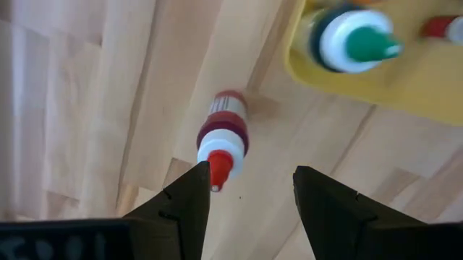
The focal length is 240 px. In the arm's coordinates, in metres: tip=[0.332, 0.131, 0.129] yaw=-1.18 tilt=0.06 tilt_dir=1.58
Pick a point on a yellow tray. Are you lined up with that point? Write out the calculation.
Yellow tray: pixel (414, 85)
Going straight down, the gripper lands at: (251, 111)
Gap right in the picture ≈ 0.146 m
Gap up in the picture ≈ 0.025 m
Picture right, in the arm's axes = (cos(yaw), sin(yaw)) = (cos(-1.18), sin(-1.18)) = (0.381, -0.925)
Picture up, in the arm's axes = (-sin(yaw), cos(yaw)) = (0.925, 0.381)
Move = gap right * picture right + gap up * picture up = 0.146 * (0.381, -0.925) + 0.025 * (0.925, 0.381) = (0.079, -0.126) m
Target = tip + move = (0.332, 0.131) + (0.079, -0.126) = (0.411, 0.005) m
Distance to move = sqrt(0.079^2 + (-0.126)^2) = 0.149 m
Lined up (within 0.02 m)? 0.149 >= 0.02, so no
